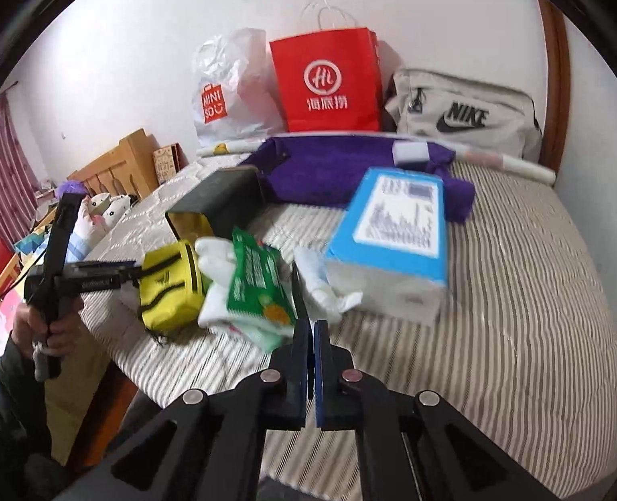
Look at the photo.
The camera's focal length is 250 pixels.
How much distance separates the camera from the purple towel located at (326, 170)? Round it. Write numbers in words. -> forty centimetres
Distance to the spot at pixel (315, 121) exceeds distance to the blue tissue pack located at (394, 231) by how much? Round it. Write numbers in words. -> thirty-six centimetres
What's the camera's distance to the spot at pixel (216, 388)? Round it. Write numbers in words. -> seventeen centimetres
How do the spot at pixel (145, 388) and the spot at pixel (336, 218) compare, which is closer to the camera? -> the spot at pixel (145, 388)
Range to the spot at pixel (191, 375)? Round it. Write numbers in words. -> eighteen centimetres
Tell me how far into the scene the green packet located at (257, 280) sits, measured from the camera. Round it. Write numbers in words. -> twenty centimetres
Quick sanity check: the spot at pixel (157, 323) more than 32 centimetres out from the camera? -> no
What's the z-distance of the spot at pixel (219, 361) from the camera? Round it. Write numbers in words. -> eighteen centimetres
